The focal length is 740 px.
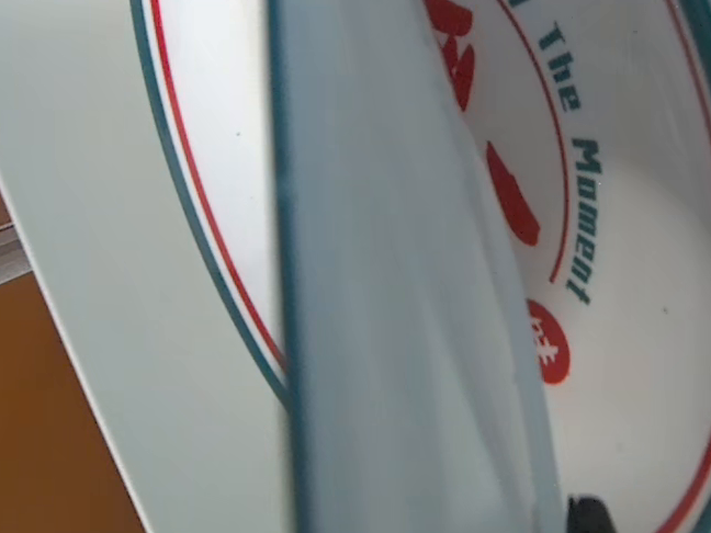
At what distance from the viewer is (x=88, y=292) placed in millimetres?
273

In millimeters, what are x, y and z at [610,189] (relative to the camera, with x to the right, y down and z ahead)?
(40, -11, 112)

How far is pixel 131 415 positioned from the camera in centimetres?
27.6

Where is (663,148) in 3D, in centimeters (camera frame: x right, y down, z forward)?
(4.3, -1.5, 9.7)

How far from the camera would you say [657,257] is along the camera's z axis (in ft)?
0.351

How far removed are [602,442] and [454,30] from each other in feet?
0.247

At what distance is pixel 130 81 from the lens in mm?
271

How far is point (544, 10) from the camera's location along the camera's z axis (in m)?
0.108

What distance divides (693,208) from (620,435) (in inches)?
1.91

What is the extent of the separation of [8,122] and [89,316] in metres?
0.064

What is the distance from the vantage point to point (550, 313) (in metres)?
0.140

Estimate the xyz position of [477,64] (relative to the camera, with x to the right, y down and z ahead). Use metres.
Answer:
(0.022, -0.034, 0.130)

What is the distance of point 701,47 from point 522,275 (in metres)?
0.067

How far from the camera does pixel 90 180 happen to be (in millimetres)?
271

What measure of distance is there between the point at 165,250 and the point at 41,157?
0.048 meters

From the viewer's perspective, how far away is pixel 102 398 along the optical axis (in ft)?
0.899

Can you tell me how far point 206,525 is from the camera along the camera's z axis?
279mm
